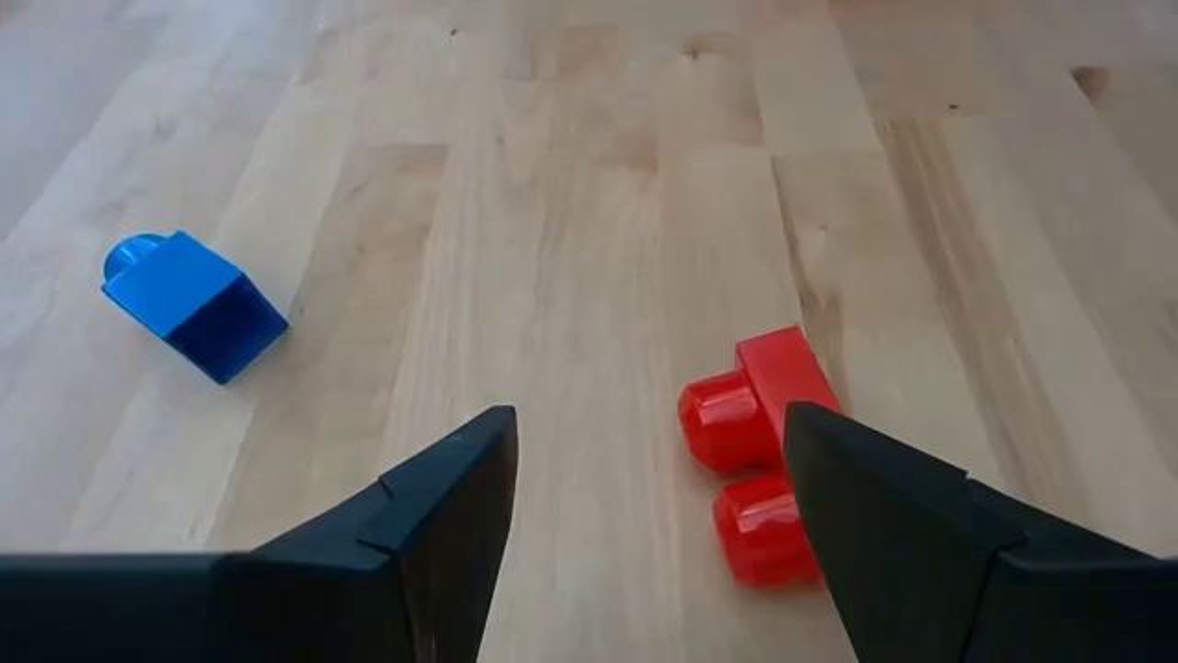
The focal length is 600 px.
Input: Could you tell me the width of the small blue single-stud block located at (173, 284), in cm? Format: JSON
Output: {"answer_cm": 3}
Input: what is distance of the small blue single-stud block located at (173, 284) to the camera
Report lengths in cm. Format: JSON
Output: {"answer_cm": 19}
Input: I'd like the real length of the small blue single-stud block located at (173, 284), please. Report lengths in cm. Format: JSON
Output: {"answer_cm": 6}
